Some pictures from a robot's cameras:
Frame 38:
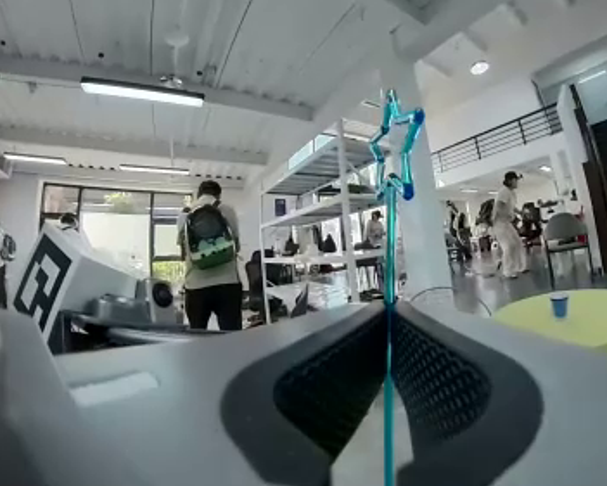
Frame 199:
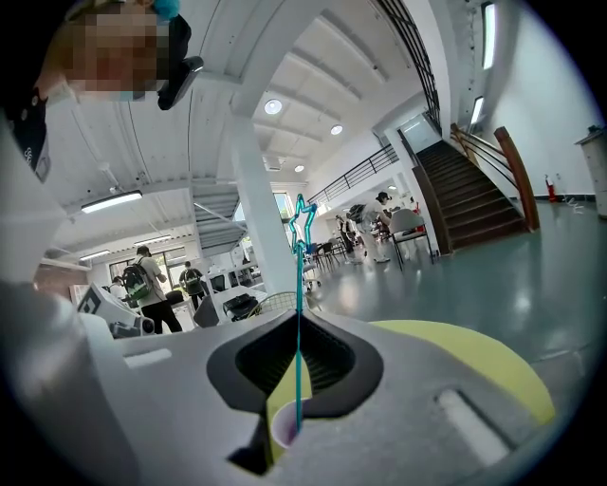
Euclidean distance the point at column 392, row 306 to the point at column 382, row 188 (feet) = 20.2
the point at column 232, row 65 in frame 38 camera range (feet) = 7.3
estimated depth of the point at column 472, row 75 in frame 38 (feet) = 18.1
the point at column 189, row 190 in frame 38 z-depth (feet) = 19.6
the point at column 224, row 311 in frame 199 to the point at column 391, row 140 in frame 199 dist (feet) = 10.2
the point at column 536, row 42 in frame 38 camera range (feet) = 11.6
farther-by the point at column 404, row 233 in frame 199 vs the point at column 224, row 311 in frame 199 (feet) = 2.4
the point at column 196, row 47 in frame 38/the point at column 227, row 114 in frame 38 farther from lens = point at column 227, row 114 in frame 38
